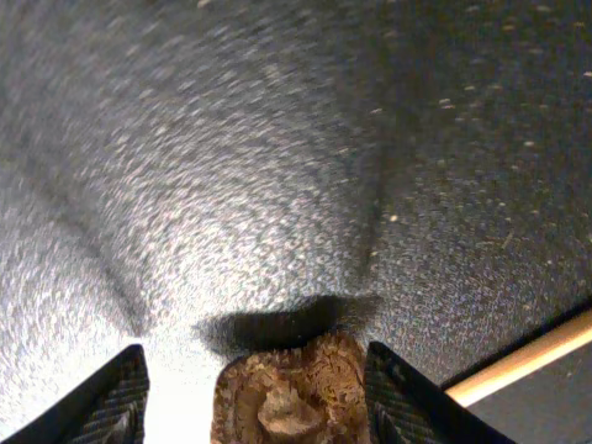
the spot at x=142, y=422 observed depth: 0.089 m
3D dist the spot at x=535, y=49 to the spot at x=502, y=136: 0.016 m
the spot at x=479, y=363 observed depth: 0.140 m
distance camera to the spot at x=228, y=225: 0.081 m
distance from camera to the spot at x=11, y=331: 0.087 m
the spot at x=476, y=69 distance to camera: 0.071 m
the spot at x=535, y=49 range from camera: 0.071 m
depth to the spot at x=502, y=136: 0.081 m
